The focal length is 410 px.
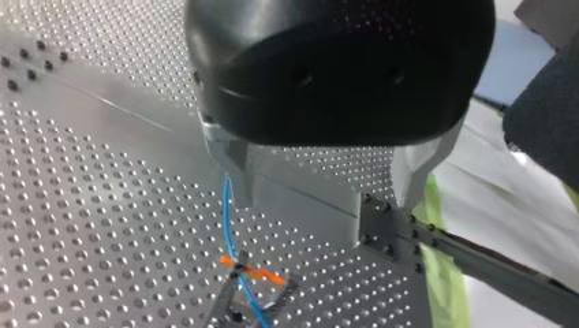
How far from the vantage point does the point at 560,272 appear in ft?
2.087

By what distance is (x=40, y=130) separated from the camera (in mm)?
419

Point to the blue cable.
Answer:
[227,219]

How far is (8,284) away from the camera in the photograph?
0.989 ft

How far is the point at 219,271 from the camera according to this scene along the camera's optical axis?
38.5cm

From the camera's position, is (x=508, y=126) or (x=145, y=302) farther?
(x=508, y=126)

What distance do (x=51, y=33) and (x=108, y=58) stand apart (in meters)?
0.075

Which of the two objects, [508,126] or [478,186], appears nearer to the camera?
[478,186]

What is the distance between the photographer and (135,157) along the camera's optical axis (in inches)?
17.55

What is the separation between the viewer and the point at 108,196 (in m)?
0.395

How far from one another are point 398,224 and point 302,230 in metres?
0.152

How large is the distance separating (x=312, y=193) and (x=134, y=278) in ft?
0.809

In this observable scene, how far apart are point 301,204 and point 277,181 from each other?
0.141 feet

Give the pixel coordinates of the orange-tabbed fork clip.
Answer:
[251, 271]

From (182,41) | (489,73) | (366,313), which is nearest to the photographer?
(366,313)

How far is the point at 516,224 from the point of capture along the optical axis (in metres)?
0.692

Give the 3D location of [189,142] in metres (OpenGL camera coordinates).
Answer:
(-0.126, 0.041, -0.499)

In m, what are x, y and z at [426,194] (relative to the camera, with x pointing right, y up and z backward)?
(0.203, -0.027, -0.638)

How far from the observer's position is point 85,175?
40.1cm
